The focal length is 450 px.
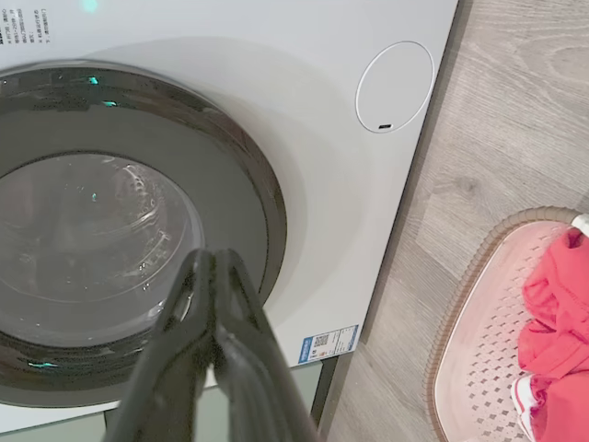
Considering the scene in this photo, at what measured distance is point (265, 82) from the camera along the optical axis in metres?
0.495

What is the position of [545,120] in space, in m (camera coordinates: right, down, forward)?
(0.259, -0.107, 0.517)

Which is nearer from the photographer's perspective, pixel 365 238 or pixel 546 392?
pixel 546 392

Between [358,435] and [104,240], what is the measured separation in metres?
0.692

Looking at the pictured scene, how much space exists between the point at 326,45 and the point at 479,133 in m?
0.224

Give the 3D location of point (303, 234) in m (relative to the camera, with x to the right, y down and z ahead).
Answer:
(0.010, 0.018, 0.648)

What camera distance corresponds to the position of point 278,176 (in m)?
0.572

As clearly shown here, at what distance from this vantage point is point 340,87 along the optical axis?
1.782 feet

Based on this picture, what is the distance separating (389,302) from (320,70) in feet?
1.439

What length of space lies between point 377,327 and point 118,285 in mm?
468

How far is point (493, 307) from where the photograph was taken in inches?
18.98

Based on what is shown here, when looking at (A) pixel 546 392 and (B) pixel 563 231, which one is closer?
(B) pixel 563 231

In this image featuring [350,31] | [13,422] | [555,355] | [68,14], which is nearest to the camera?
[68,14]

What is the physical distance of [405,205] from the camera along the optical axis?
28.82 inches

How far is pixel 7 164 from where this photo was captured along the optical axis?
1.328ft

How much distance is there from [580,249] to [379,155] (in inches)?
11.09

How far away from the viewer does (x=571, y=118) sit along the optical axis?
1.615 feet

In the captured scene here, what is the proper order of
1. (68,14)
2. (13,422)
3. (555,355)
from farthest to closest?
(13,422) → (555,355) → (68,14)

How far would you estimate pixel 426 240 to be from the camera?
702 mm

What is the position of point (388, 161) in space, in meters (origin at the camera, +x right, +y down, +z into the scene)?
(0.125, -0.081, 0.643)

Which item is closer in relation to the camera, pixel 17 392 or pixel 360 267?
pixel 17 392

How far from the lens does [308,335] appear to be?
785 mm

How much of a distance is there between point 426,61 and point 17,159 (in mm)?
487
